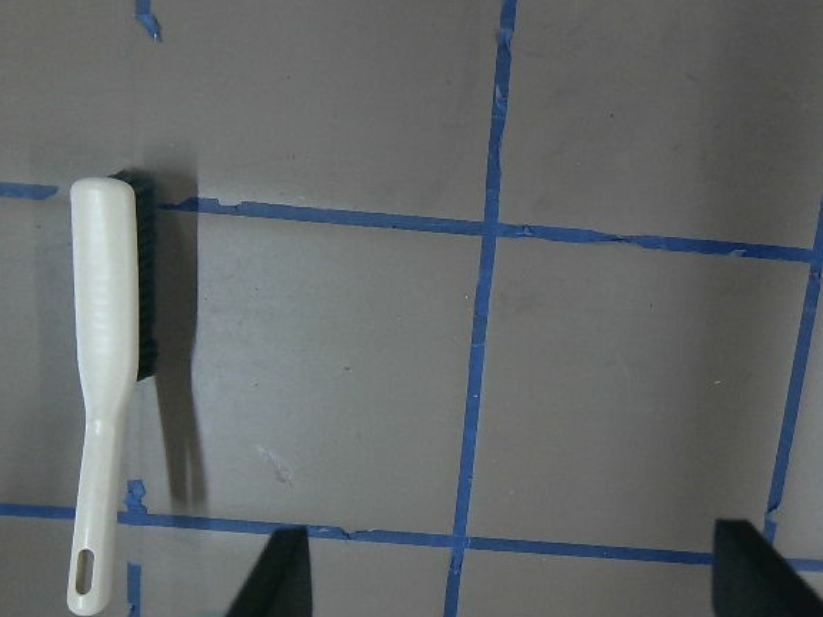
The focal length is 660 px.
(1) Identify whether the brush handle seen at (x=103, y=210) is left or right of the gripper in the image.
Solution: Left
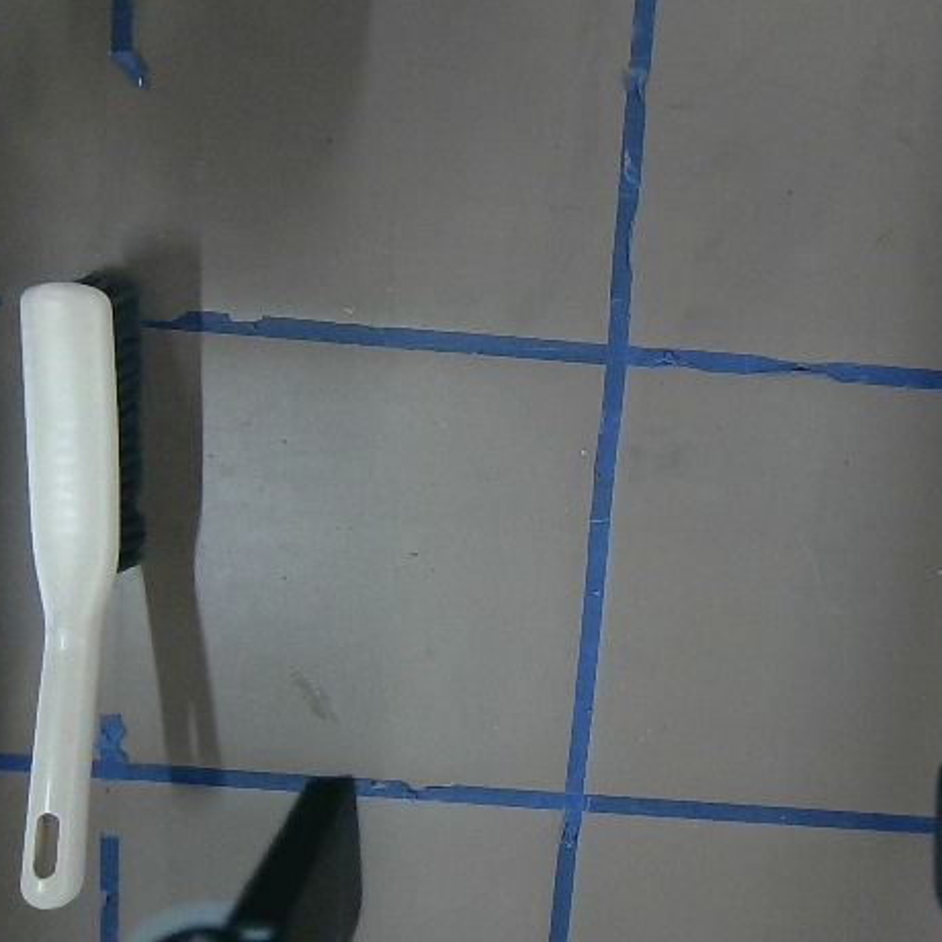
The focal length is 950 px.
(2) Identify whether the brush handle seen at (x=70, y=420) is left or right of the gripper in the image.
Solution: Left
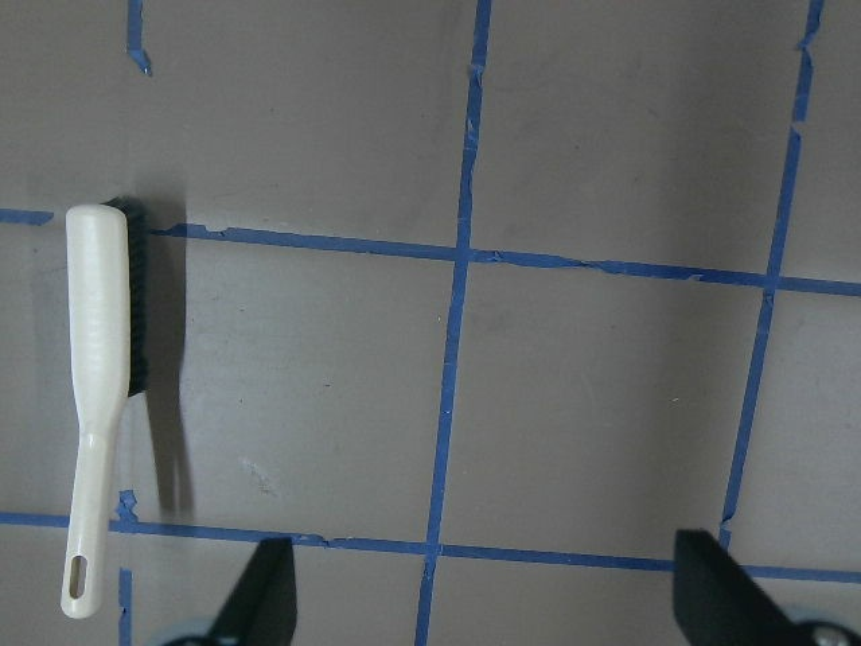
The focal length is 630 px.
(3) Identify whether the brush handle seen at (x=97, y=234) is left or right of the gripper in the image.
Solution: Left
